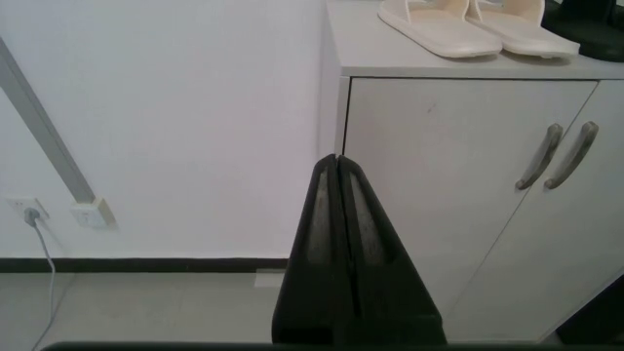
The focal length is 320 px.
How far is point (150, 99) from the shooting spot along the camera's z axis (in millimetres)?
477

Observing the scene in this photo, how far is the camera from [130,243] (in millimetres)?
679

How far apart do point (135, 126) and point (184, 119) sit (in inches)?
3.20

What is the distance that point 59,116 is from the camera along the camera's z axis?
1.598 ft

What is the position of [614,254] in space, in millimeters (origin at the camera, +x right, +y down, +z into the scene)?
(402, 100, 414)

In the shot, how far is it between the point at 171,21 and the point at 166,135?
176 mm

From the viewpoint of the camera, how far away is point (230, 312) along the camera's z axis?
0.691 meters

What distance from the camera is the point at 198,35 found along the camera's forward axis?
1.400 feet

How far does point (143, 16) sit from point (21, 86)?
214 mm

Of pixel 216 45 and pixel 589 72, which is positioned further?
pixel 216 45

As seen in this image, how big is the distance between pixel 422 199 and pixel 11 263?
2.921 feet

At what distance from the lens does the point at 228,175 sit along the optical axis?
569 millimetres

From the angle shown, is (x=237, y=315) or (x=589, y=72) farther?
(x=237, y=315)

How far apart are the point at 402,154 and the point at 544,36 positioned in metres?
0.141

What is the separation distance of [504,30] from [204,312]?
711 mm

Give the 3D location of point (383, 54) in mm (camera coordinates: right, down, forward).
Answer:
(57, -99, 248)

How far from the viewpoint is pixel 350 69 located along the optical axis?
22.8 cm

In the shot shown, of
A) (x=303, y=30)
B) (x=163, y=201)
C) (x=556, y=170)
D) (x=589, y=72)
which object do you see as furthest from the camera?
(x=163, y=201)

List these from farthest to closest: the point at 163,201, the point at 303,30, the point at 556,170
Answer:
the point at 163,201
the point at 303,30
the point at 556,170

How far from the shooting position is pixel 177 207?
0.616 metres

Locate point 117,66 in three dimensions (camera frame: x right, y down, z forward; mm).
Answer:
(-274, -160, 445)

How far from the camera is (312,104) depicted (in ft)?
1.604

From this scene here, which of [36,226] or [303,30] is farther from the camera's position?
[36,226]
